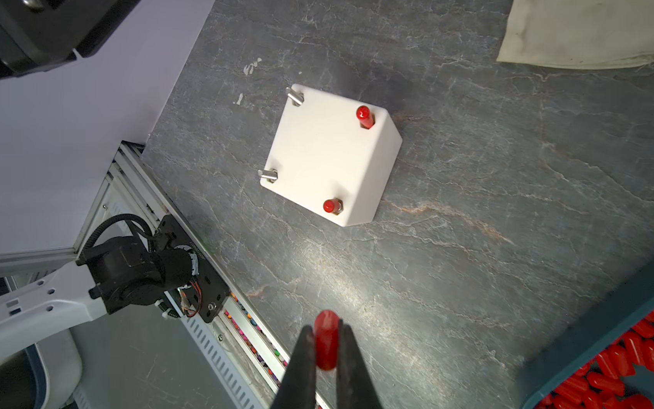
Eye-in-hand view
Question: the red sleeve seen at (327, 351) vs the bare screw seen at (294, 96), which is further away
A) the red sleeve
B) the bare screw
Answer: B

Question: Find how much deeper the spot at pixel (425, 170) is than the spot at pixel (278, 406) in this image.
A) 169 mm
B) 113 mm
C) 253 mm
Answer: C

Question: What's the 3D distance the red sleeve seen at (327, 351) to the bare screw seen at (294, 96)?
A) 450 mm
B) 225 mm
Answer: B

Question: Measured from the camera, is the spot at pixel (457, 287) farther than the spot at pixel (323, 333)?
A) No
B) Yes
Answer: B

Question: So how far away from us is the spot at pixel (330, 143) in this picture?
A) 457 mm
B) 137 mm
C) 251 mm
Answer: C

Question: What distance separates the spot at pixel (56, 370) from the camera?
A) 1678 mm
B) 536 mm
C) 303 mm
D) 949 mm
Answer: B

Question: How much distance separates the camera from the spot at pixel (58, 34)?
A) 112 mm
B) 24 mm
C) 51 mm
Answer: A

